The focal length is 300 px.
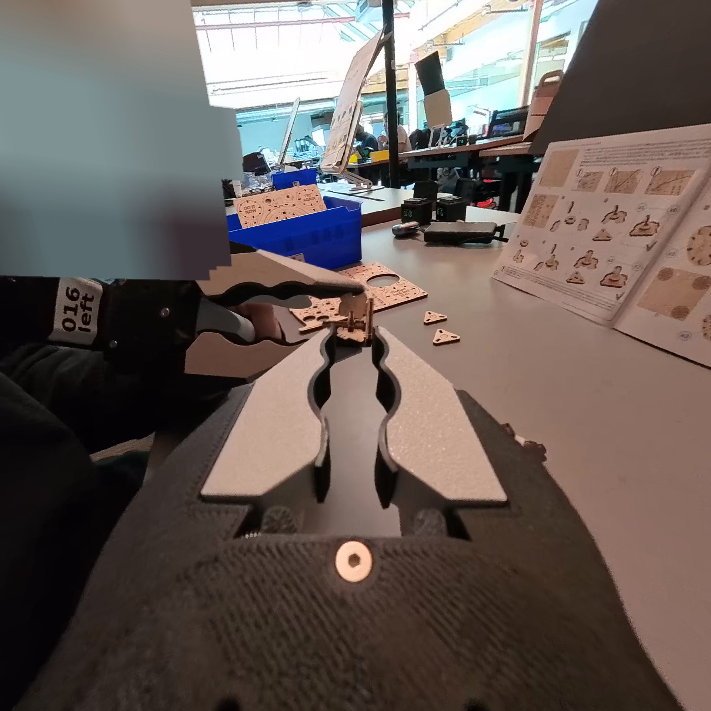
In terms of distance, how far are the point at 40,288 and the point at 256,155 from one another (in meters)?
2.21

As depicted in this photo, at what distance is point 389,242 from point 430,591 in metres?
0.69

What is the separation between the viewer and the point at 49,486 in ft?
0.64

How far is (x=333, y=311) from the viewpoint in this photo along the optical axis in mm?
410

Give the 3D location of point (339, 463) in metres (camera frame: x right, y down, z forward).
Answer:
(-0.012, 0.078, 0.215)

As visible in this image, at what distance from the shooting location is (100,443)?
0.29 meters

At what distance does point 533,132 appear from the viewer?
185.5 cm

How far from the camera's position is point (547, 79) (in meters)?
1.72

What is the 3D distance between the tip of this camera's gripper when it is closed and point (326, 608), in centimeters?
12.0

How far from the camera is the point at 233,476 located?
0.221 feet

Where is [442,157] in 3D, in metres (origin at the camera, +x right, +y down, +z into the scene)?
(0.753, -1.713, 2.576)

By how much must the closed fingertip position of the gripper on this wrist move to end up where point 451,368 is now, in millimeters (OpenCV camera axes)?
(91, 27, 131)

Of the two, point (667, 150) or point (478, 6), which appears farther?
point (478, 6)

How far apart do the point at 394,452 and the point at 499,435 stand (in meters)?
0.03

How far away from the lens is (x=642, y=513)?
16.2 centimetres

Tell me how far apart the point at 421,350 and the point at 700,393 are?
21.1 cm

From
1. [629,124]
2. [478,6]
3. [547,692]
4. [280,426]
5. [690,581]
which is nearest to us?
[547,692]

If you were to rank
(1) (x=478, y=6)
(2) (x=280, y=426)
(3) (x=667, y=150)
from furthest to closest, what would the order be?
(1) (x=478, y=6) → (3) (x=667, y=150) → (2) (x=280, y=426)

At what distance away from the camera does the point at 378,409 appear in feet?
0.83

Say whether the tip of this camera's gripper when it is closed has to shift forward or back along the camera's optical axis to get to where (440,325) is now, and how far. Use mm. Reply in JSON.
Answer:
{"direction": "forward", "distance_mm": 198}

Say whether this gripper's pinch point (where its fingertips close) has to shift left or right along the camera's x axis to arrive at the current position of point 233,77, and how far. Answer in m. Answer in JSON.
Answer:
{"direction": "left", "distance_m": 1.973}

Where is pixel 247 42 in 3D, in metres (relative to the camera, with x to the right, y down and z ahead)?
(-1.680, -4.896, 4.659)

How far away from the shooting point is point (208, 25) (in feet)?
14.62

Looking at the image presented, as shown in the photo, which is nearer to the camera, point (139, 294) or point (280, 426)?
point (280, 426)

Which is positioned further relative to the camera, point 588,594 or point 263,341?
point 263,341

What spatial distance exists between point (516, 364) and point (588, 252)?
164 millimetres
